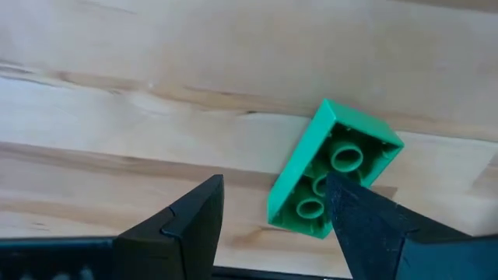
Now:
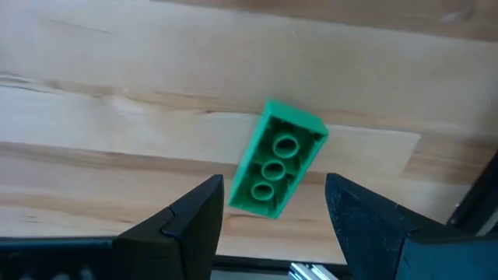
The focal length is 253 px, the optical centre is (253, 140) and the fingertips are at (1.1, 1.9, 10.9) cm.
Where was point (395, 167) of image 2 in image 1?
[465, 182]
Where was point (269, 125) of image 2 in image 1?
[331, 133]
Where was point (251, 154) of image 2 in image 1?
[304, 165]
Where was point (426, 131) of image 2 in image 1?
out of view
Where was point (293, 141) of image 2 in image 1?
[358, 152]
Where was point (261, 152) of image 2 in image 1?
[315, 164]
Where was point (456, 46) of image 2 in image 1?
out of view
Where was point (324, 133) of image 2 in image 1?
[398, 144]
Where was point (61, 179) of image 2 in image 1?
[70, 184]
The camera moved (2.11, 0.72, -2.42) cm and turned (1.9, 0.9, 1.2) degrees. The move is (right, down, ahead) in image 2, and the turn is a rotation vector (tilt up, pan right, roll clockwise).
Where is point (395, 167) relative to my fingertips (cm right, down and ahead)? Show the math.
Same point in image 1: (465, 182)
Lens distortion: small
Without the rotation = (465, 182) rotated by (-1.9, -0.9, -1.2) degrees = (460, 186)
Parallax in x = 460 - 395 = 65 px
Pixels from centre = 460 - 253 = 207 px
Depth = (focal length × move right - pixels from centre × move ahead) / parallax = (253 × 2.11 - 207 × (-2.42)) / 65 = (533.83 - (-500.94)) / 65 = 1034.77 / 65 = 15.9 cm
Right of the camera = (x - centre x) × depth / focal length = (395 - 253) × 15.9 / 253 = 8.9 cm
Down from the camera = (y - centre y) × depth / focal length = (167 - 140) × 15.9 / 253 = 1.7 cm
From the fingertips = (right, down, depth) - fingertips = (8.9, 1.7, 15.9) - (1.1, 1.9, 10.9) = (7.8, -0.2, 5.0) cm
If I closed now, would that point be between the fingertips? no
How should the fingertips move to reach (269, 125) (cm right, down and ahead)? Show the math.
Same point in image 1: (331, 133)
Lens distortion: small
Without the rotation = (331, 133) rotated by (-1.9, -0.9, -1.2) degrees = (327, 140)
Parallax in x = 327 - 269 = 58 px
Pixels from centre = 327 - 253 = 74 px
Depth = (focal length × move right - pixels from centre × move ahead) / parallax = (253 × 2.11 - 74 × (-2.42)) / 58 = (533.83 - (-179.08)) / 58 = 712.91 / 58 = 12.3 cm
Right of the camera = (x - centre x) × depth / focal length = (269 - 253) × 12.3 / 253 = 0.8 cm
Down from the camera = (y - centre y) × depth / focal length = (125 - 140) × 12.3 / 253 = -0.7 cm
From the fingertips = (right, down, depth) - fingertips = (0.8, -0.7, 12.3) - (1.1, 1.9, 10.9) = (-0.3, -2.6, 1.4) cm
If I closed now, would that point be between the fingertips? no
